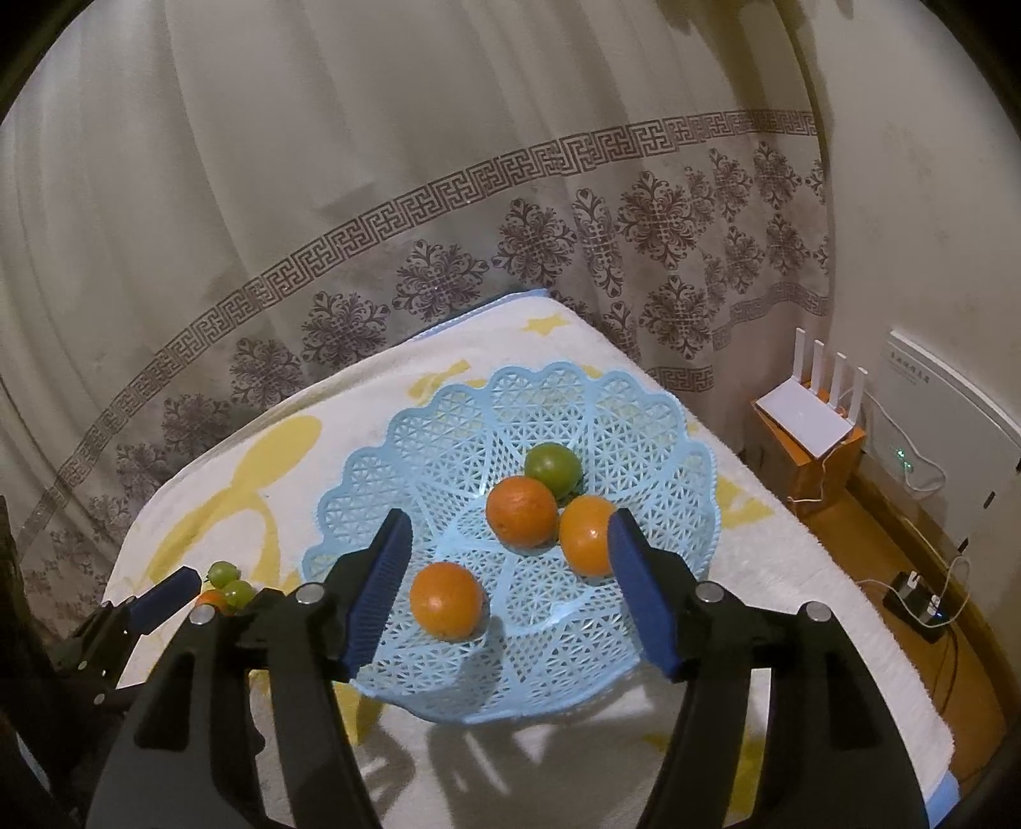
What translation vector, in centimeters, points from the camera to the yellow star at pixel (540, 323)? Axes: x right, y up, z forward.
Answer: [3.7, 10.1, 40.7]
